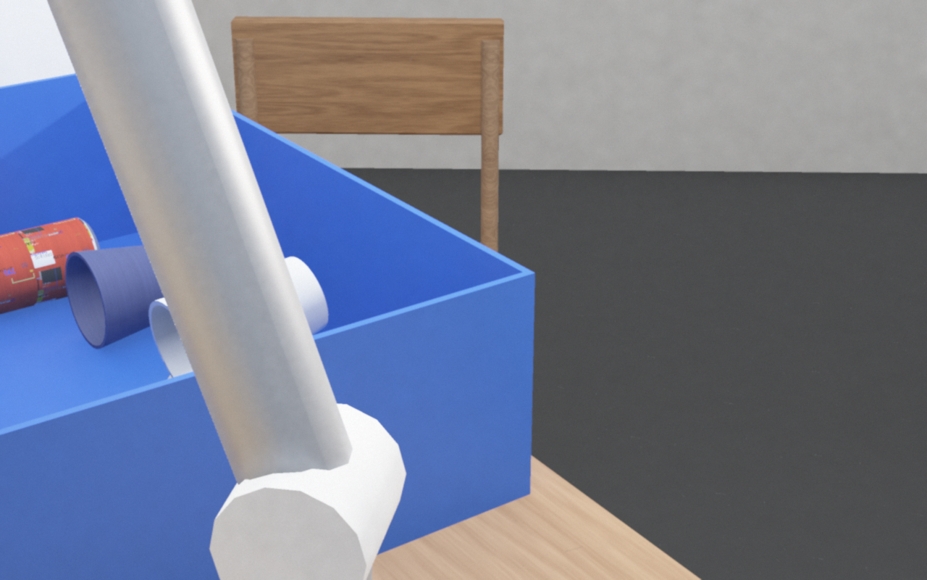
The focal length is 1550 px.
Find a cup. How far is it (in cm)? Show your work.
Location: (117, 289)
Edges: (96, 250), (130, 335)
Apparent size = √((130 − 96)² + (335 − 250)²) = 92 px
Actual size ≈ 7.4 cm
Distance = focal length × actual size / apparent size = 1550 × 7.4 / 92 = 124.7 cm
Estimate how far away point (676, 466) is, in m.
2.819
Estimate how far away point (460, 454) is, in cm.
103.6
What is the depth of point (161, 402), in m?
0.881
